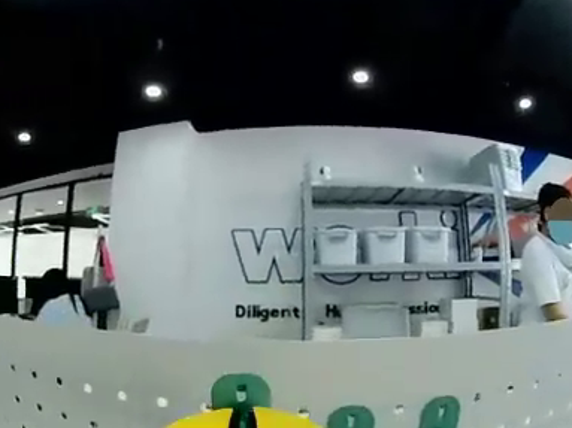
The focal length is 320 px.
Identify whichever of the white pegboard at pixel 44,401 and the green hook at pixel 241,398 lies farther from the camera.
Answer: white pegboard
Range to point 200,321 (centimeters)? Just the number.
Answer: 246
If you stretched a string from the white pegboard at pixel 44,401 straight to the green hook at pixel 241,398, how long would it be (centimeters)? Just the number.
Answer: 15
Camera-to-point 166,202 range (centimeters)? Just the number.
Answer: 249
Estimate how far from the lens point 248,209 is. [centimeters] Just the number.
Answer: 266
